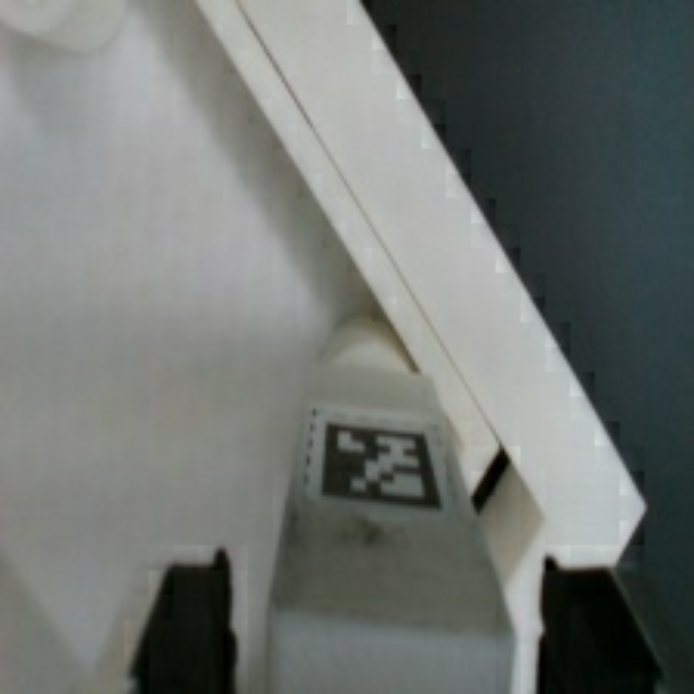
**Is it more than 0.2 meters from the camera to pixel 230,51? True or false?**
False

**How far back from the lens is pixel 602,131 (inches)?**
Approx. 5.8 inches

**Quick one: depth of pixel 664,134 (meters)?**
Approx. 0.147 meters

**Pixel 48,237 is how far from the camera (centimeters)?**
Approx. 15.1 centimeters

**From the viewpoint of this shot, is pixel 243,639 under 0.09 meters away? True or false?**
False

